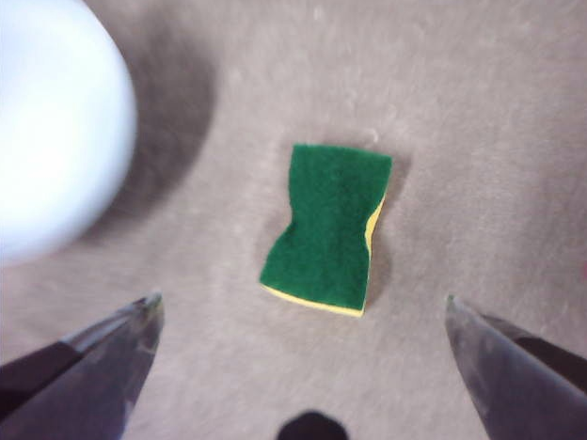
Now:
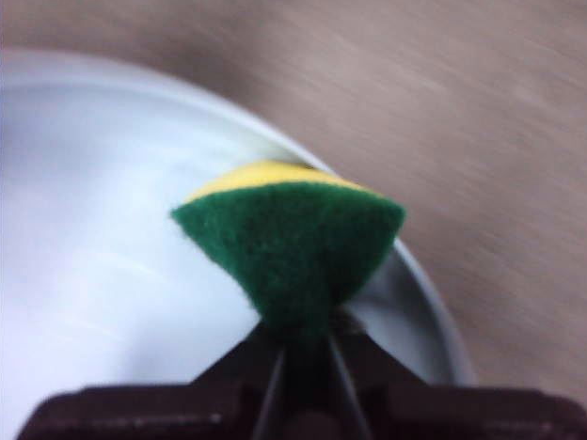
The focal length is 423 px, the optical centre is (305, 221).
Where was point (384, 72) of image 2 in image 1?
[261, 12]
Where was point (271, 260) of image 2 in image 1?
moved
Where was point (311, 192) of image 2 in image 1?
moved
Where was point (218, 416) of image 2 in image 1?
on the gripper
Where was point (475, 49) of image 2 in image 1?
out of view
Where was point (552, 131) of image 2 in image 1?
[427, 15]
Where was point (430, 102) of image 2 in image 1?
[304, 26]
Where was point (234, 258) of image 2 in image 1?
moved
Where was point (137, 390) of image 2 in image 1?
on the gripper
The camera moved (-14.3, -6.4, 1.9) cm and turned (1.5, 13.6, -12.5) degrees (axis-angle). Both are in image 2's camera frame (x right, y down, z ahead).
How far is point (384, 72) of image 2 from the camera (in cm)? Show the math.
In image 1: (261, 12)
Lens distortion: small
Corrected for the turn = (261, 12) rotated by (-1.5, -13.6, 12.5) degrees = (205, 2)
Shift in x = 205 - 384 = -179 px
Pixels from centre = 205 - 305 = -100 px
Depth = (focal length · move right - pixels from centre · move ahead) / shift = (423 · (-14.3) - (-100) · 1.9) / (-179) = (-6048.9 - (-190)) / (-179) = -5858.9 / (-179) = 32.7 cm
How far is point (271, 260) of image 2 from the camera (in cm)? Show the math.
In image 1: it moved, so can't triangulate
Estimated depth ≈ 10.1 cm
